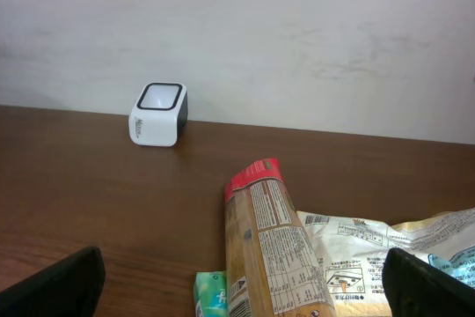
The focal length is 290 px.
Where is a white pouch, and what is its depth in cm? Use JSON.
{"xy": [362, 243], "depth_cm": 26.5}
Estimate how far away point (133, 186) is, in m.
0.429
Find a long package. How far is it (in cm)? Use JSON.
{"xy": [270, 238], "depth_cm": 25.5}
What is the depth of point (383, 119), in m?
0.600
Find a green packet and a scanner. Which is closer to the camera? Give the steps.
Green packet: at (211, 293), depth ~ 24.7 cm
Scanner: at (158, 114), depth ~ 51.8 cm
Comparison: 24.7 < 51.8
Closer: green packet
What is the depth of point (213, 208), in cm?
39.1
